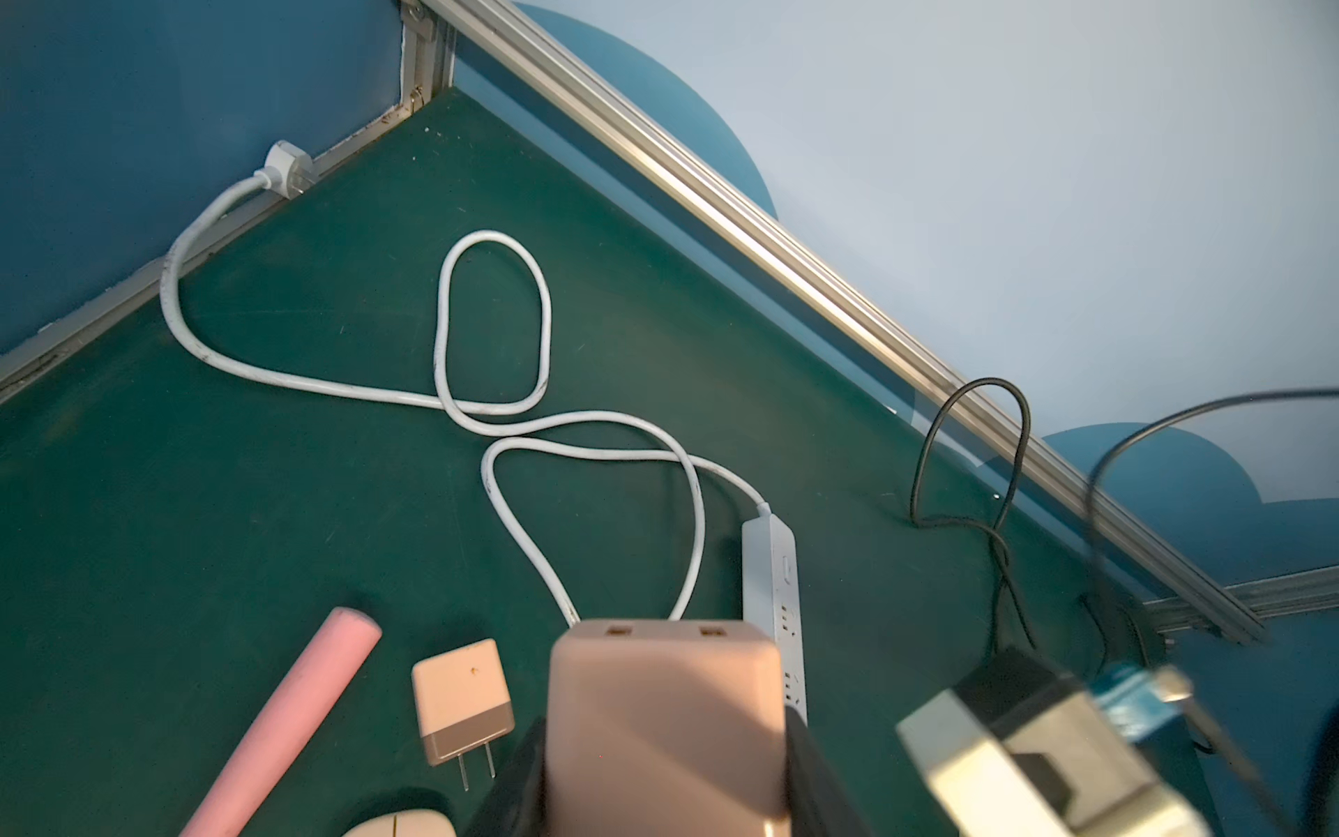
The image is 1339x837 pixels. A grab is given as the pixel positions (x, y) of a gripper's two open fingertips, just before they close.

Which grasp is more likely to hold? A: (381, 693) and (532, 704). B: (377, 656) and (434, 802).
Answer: A

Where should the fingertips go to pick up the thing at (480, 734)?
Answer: [[391, 727], [520, 677]]

